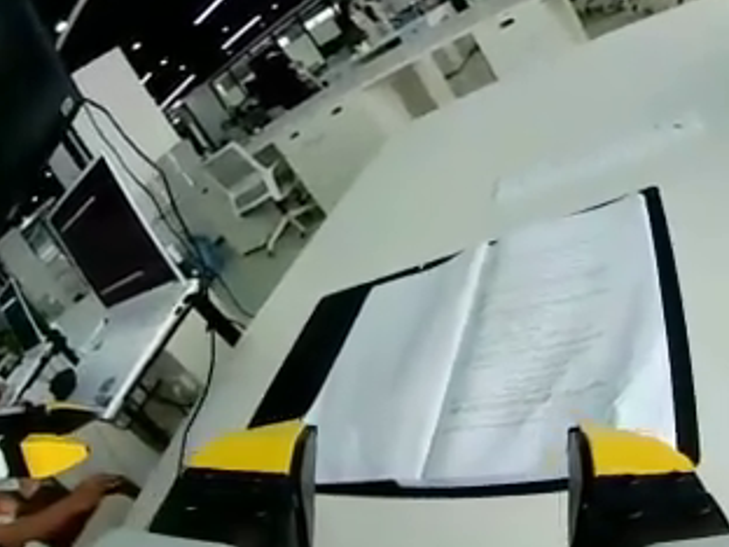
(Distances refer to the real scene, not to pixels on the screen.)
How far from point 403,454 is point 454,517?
80mm

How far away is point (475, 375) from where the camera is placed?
0.402 meters

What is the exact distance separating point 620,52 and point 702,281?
0.682 meters

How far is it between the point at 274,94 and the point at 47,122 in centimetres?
473.6

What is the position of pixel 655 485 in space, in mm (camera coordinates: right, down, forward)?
(51, 41, 74)

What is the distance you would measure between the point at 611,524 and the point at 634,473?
17 mm

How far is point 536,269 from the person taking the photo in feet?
1.504

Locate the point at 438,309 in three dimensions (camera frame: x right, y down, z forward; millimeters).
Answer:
(78, 39, 520)

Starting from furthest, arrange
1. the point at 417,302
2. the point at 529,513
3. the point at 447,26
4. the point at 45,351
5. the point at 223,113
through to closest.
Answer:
the point at 223,113, the point at 447,26, the point at 45,351, the point at 417,302, the point at 529,513

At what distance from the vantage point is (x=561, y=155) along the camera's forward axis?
0.631 m

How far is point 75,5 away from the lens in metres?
3.064

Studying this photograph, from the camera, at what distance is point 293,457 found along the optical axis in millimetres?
96

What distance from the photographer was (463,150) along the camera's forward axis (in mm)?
874

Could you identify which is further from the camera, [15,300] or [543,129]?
[15,300]

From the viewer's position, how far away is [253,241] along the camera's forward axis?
12.395ft

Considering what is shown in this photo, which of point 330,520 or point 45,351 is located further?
point 45,351

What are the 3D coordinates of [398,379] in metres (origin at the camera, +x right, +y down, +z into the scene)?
(0.031, 0.103, 0.471)

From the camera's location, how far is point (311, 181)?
10.296ft

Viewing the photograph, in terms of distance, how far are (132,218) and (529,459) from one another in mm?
633

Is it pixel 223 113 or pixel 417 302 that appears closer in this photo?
pixel 417 302

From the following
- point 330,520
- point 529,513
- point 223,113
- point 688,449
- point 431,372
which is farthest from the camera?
point 223,113

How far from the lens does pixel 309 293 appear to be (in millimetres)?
795

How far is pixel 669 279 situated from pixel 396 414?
0.263 meters
